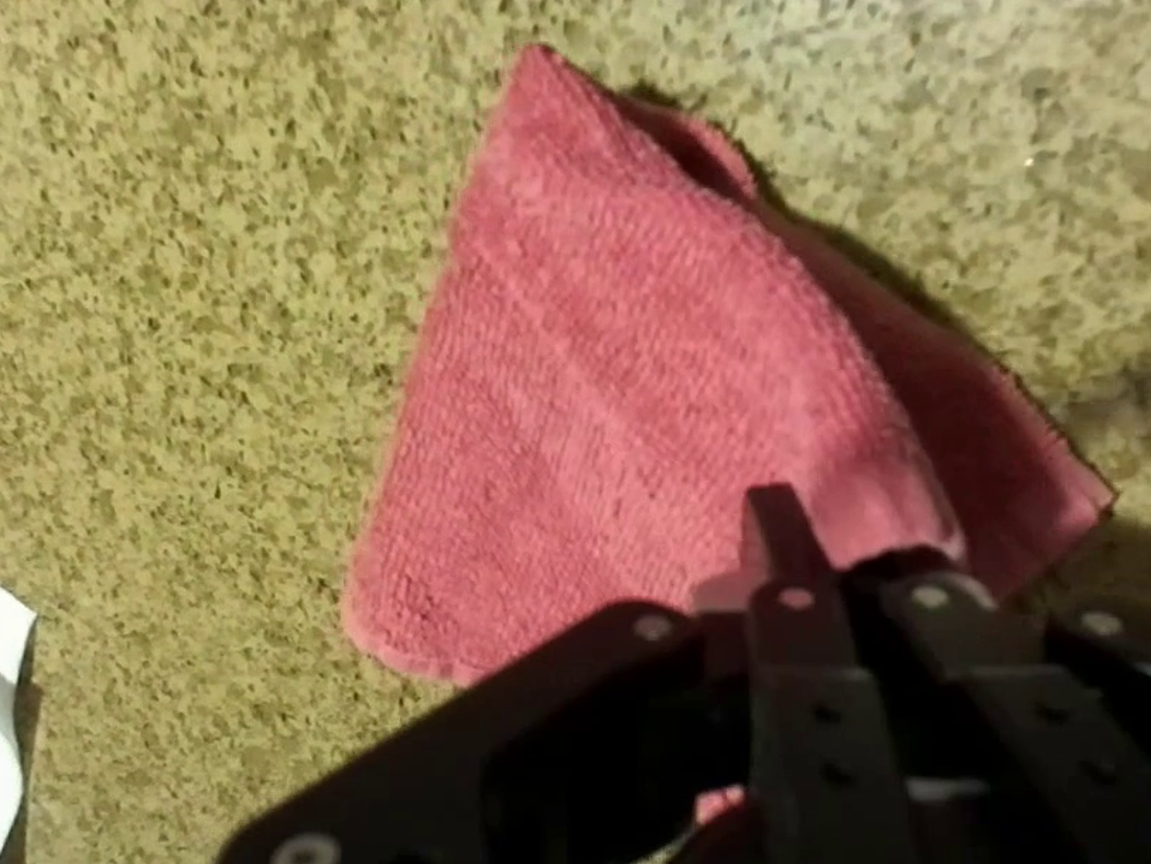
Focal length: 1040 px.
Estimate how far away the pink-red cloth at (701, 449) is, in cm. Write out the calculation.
Real size ≈ 14.7 cm
Endpoints: (421, 338), (1029, 579)
Apparent size = √((1029 − 421)² + (579 − 338)²) = 654 px
Depth = focal length × real size ÷ apparent size = 1040 × 14.7 ÷ 654 = 23.4 cm
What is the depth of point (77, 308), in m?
0.323
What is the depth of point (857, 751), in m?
0.092
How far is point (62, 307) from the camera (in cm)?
32.6
